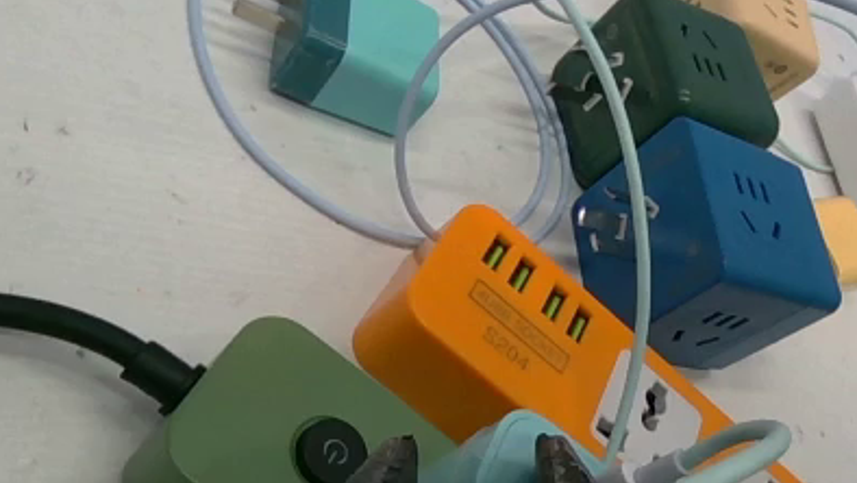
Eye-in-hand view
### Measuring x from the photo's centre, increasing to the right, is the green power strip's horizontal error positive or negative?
Negative

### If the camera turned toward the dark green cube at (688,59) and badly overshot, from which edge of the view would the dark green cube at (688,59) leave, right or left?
Left

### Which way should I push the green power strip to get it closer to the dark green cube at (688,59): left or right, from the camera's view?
Right

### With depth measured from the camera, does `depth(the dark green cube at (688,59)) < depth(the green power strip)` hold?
No

